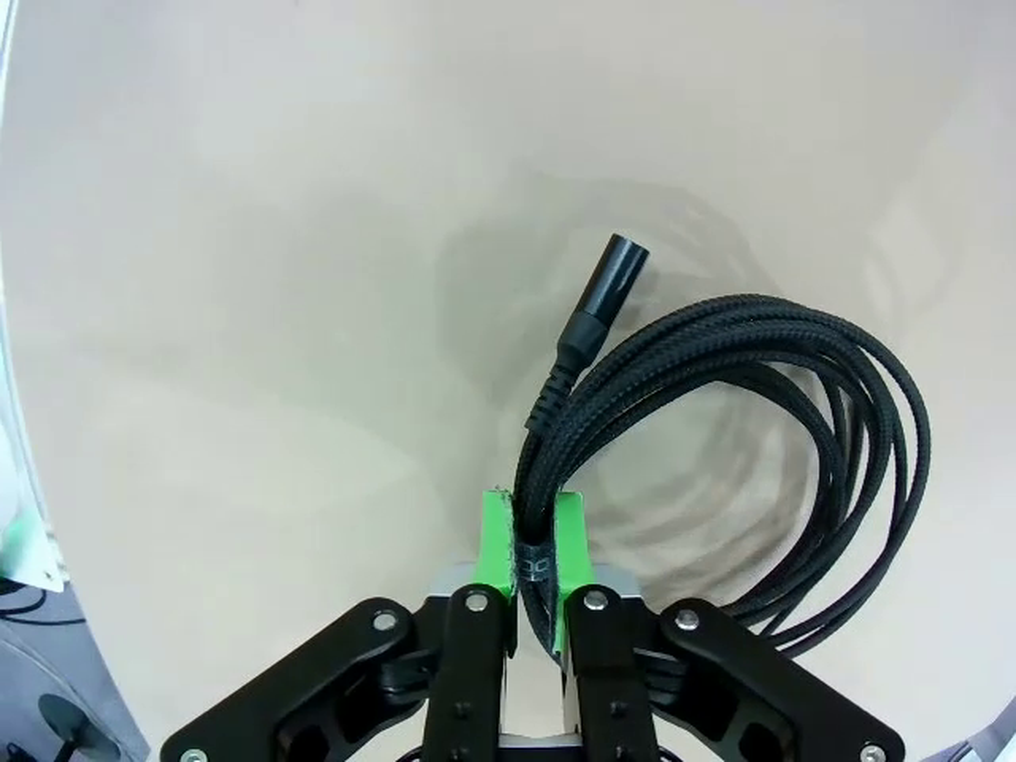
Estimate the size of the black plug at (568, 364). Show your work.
Actual size ≈ 5.1 cm
Endpoints: (533, 433), (631, 242)
Size in pixels = √((631 - 533)² + (433 - 242)²) = 215 px
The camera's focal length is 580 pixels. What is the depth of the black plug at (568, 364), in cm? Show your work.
Depth = focal length × actual size / size in pixels = 580 × 5.1 / 215 = 13.8 cm
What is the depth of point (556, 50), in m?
0.141
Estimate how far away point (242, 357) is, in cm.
16.4
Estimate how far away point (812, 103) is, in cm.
14.7
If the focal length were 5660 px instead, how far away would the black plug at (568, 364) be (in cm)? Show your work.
Depth = focal length × actual size / size in pixels = 5660 × 5.1 / 215 = 134.3 cm
